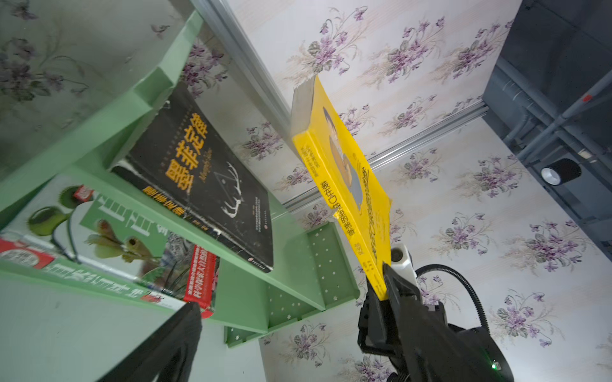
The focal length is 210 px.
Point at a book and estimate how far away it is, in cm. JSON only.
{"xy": [179, 162], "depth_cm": 21.2}
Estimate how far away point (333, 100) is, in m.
0.516
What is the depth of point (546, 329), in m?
0.526
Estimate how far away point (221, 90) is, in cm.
39.7
